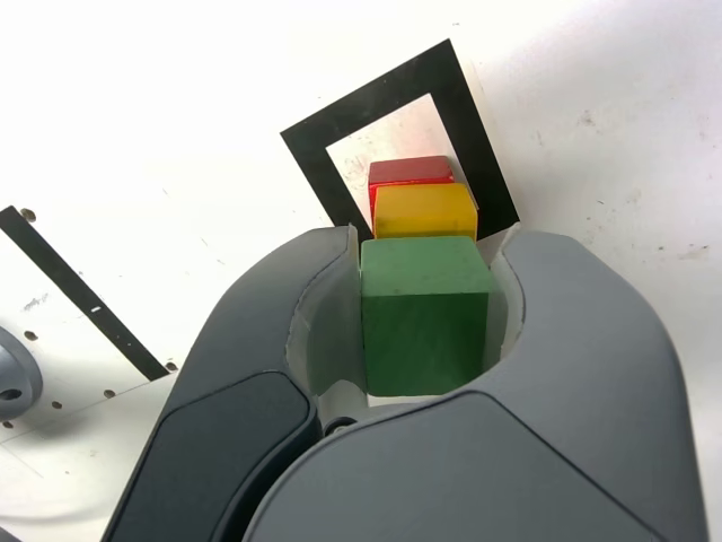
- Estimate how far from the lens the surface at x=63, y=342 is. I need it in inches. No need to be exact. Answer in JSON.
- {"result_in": 13}
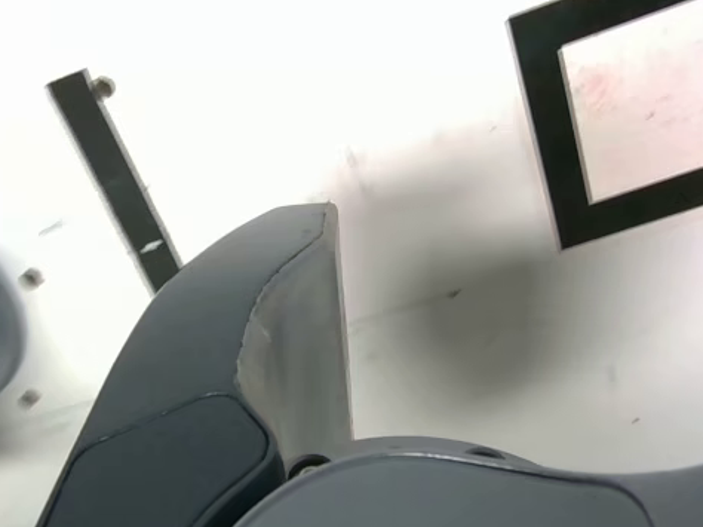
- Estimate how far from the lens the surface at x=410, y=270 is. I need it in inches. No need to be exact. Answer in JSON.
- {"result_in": 11}
